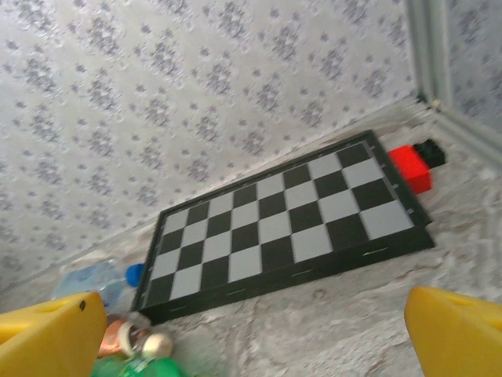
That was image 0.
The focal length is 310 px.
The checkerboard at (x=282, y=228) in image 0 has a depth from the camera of 36.5 centimetres.
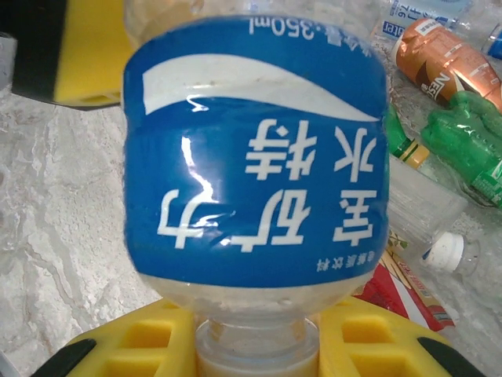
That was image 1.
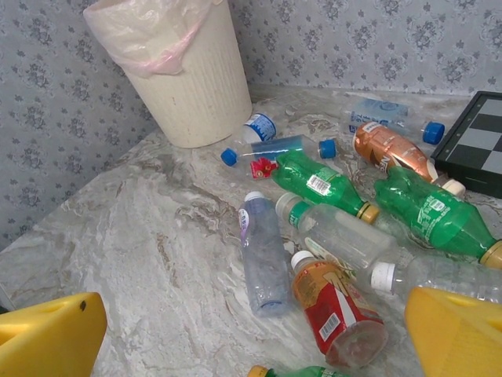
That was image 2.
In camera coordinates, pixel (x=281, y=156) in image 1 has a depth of 5.8 centimetres.
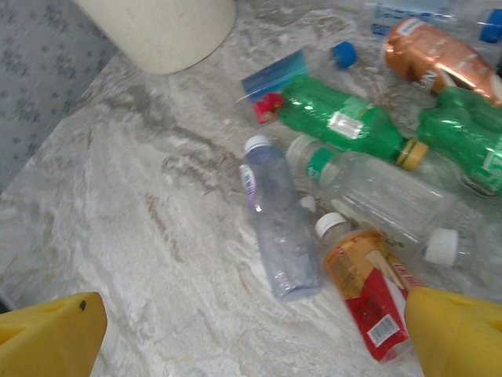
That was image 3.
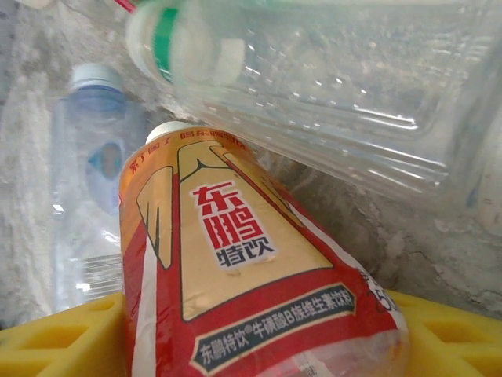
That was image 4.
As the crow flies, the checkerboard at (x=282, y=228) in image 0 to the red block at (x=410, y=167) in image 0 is 16.6 centimetres.
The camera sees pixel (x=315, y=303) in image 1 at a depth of 6.4 centimetres.
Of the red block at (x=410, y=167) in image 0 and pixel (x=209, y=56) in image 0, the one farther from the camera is pixel (x=209, y=56) in image 0.
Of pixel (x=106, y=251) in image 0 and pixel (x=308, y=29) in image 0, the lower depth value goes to pixel (x=308, y=29) in image 0.
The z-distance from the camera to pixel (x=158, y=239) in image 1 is 6.2 centimetres.
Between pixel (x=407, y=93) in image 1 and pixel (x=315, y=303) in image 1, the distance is 37.2 centimetres.
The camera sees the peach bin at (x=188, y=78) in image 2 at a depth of 56.5 centimetres.
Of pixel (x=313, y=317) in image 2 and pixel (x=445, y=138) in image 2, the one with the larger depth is pixel (x=445, y=138) in image 2.
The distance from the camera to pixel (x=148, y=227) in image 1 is 6.3 centimetres.
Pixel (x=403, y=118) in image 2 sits 47.2 centimetres from the camera.
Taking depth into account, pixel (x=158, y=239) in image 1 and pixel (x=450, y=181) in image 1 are 32.4 centimetres apart.
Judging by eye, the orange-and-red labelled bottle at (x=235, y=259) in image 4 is 6.7 centimetres from the camera.
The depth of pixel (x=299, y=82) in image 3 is 34.6 centimetres.
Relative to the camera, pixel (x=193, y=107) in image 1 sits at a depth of 5.8 centimetres.
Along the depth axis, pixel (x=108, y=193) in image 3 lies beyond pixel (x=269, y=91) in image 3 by 7.3 centimetres.
